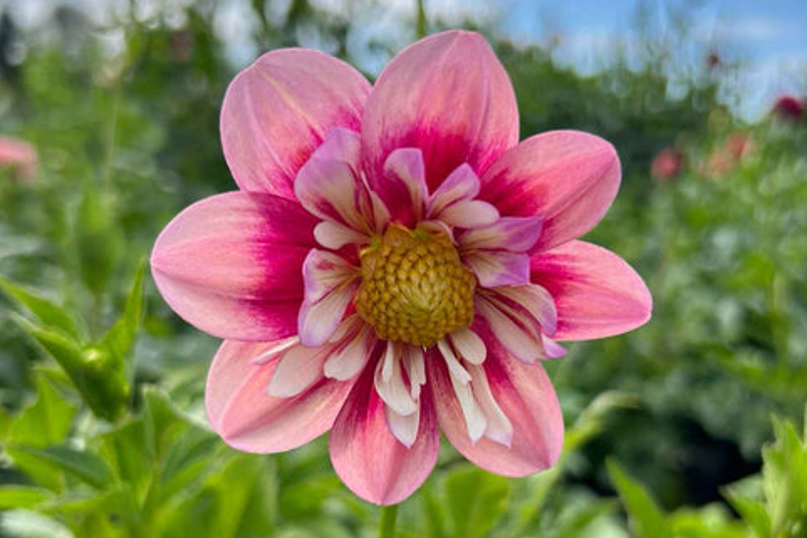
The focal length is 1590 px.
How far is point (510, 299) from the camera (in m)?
0.30
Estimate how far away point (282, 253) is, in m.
0.31
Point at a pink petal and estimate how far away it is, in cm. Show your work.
Pixel: (442, 106)
Opposite edges: (363, 136), (509, 81)
Span in the image = √((509 - 363)² + (136 - 81)²) = 156 px
True span ≈ 2.9 cm
Depth = focal length · true span / span in the image = 1590 · 2.9 / 156 = 29.6 cm
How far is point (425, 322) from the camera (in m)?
0.30
